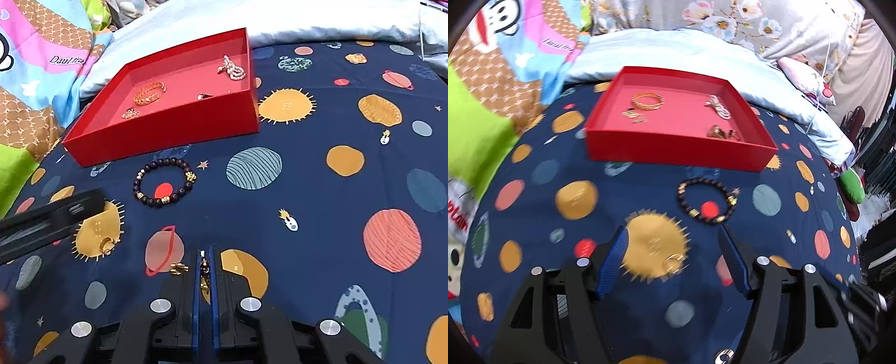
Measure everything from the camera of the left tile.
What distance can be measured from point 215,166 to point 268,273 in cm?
11.4

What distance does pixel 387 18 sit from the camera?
0.343 meters

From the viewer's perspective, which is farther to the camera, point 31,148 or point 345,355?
point 31,148

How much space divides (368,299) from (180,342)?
12.1cm

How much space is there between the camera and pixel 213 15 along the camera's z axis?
22.30 inches

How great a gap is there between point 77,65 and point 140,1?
738mm

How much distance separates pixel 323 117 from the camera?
242mm

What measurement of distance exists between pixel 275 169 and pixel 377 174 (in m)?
0.088

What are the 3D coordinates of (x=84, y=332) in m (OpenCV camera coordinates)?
(-0.041, 0.044, 0.057)

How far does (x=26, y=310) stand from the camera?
17.7cm

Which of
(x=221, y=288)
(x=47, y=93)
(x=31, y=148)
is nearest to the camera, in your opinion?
(x=221, y=288)

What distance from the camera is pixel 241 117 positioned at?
0.237 meters

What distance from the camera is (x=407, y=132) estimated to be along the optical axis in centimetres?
20.0

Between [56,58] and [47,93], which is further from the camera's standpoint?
[56,58]

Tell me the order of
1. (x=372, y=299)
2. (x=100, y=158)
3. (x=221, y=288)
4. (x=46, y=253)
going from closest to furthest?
(x=221, y=288)
(x=372, y=299)
(x=46, y=253)
(x=100, y=158)

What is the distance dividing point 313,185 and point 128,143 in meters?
0.200

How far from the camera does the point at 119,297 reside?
0.564 ft

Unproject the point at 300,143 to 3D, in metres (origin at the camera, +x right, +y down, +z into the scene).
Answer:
(0.070, -0.036, 0.226)

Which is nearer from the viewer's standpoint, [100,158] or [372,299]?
[372,299]

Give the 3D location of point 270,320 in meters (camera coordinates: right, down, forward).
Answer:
(0.015, 0.042, 0.069)

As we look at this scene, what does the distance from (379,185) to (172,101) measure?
0.292 m

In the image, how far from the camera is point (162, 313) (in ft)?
0.233

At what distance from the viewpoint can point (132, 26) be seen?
81.3 cm
